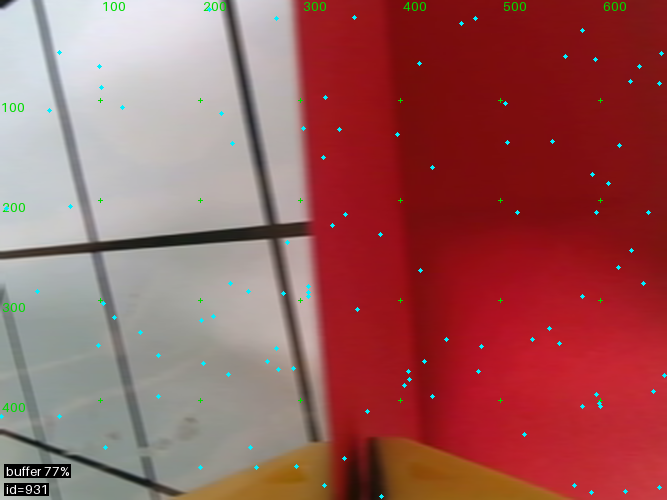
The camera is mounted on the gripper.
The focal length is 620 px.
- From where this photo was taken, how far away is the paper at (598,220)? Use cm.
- Approx. 10.9 cm.
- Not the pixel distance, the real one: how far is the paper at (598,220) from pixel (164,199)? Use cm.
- Approx. 14.1 cm.
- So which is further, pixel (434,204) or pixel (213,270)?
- Pixel (213,270).
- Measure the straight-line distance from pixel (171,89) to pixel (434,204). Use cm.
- Approx. 10.3 cm.
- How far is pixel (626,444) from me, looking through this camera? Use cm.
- Approx. 11.3 cm.
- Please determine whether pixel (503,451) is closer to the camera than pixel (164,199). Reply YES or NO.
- YES.
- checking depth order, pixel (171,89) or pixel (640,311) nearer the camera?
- Pixel (640,311).
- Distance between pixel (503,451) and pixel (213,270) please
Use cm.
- Approx. 10.7 cm.
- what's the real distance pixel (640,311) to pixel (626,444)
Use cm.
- Approx. 2.6 cm.
